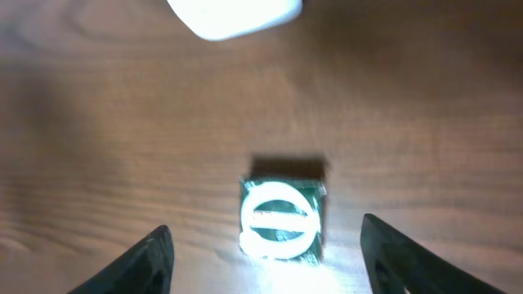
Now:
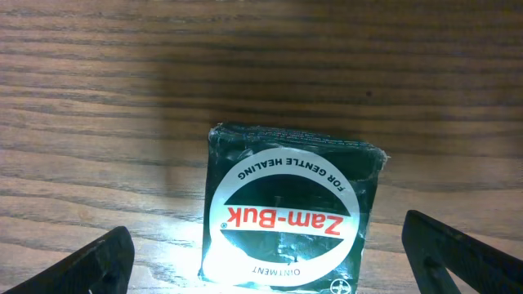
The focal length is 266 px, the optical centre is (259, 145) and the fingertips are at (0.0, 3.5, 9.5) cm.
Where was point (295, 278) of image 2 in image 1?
[287, 253]
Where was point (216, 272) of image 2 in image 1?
[248, 249]
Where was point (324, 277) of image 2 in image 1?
[301, 253]
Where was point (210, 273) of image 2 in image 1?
[245, 250]
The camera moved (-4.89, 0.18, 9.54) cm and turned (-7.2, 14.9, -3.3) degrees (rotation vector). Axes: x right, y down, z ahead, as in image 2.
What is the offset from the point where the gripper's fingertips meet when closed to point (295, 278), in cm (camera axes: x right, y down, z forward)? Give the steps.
Match in image 1: (287, 253)
Lens distortion: small
Corrected for the turn = (287, 253) rotated by (7.2, -14.9, 3.3) degrees = (212, 216)
Shift in x = 212 − 295 = -83 px
Pixels from centre = 212 − 259 = -47 px
Depth = (focal length × move right − pixels from centre × move ahead) / shift = (266 × (-4.89) − (-47) × 9.54) / (-83) = (-1300.74 − (-448.38)) / (-83) = -852.36 / (-83) = 10.3 cm
Right of the camera = (x − centre x) × depth / focal length = (295 − 259) × 10.3 / 266 = 1.4 cm
Down from the camera = (y − centre y) × depth / focal length = (278 − 145) × 10.3 / 266 = 5.2 cm
From the fingertips = (right, down, depth) − fingertips = (1.4, 5.2, 10.3) − (0.0, 3.5, 9.5) = (1.4, 1.7, 0.8) cm
Between the fingers? no
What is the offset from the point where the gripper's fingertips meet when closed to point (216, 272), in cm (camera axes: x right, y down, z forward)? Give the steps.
Match in image 1: (248, 249)
Lens distortion: small
Corrected for the turn = (248, 249) rotated by (7.2, -14.9, 3.3) degrees = (173, 213)
Shift in y = 213 − 272 = -59 px
Pixels from centre = 213 − 145 = 68 px
Depth = (focal length × move down − pixels from centre × move ahead) / shift = (266 × 0.18 − 68 × 9.54) / (-59) = (47.88 − 648.72) / (-59) = -600.84 / (-59) = 10.2 cm
Right of the camera = (x − centre x) × depth / focal length = (216 − 259) × 10.2 / 266 = -1.6 cm
Down from the camera = (y − centre y) × depth / focal length = (272 − 145) × 10.2 / 266 = 4.9 cm
From the fingertips = (right, down, depth) − fingertips = (-1.6, 4.9, 10.2) − (0.0, 3.5, 9.5) = (-1.6, 1.4, 0.7) cm
Between the fingers? maybe
